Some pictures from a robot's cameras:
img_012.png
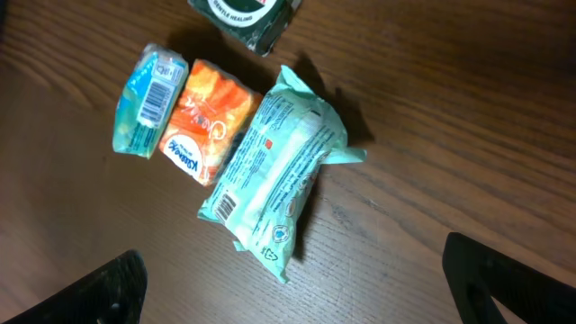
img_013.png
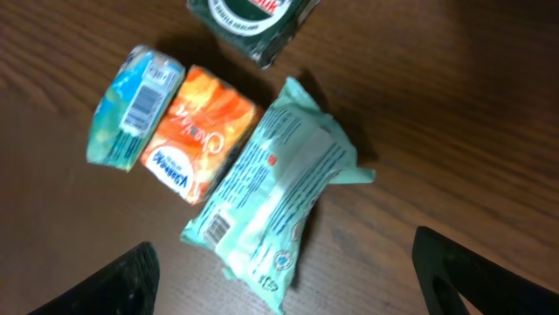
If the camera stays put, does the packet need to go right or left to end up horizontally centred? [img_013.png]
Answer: Right.
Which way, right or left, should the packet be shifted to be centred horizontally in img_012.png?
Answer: Right.
